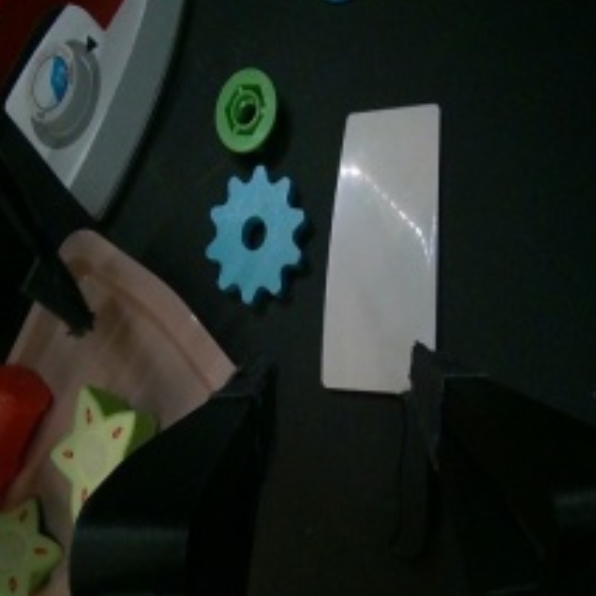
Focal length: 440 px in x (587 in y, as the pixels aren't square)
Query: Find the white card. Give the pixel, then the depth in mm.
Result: (383, 243), 295 millimeters
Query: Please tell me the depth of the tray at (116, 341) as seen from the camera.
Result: 349 millimeters from the camera.
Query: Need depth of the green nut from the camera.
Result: The green nut sits about 339 millimeters away.
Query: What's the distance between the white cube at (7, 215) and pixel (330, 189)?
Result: There isn't a white cube in this view.
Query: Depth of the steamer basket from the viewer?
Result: I can't find the steamer basket in this picture.
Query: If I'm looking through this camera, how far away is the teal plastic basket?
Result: The camera can't see the teal plastic basket from here.
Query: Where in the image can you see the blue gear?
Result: (251, 229)
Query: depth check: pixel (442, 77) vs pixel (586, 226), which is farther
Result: Pixel (442, 77).
